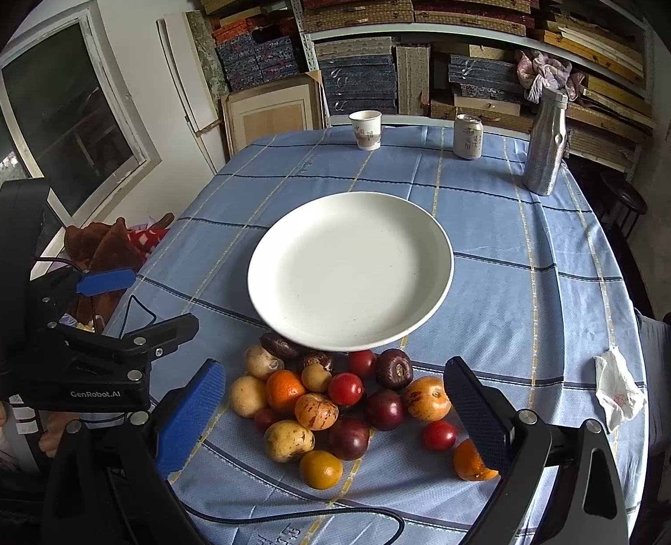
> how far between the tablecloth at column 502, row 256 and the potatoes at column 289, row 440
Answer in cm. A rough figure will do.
35
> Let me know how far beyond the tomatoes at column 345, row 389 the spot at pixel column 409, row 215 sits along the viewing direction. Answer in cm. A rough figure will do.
16
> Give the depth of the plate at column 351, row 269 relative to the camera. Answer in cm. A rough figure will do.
35
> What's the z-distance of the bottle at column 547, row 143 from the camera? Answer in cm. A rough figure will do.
34
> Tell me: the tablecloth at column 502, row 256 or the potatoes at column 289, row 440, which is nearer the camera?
potatoes
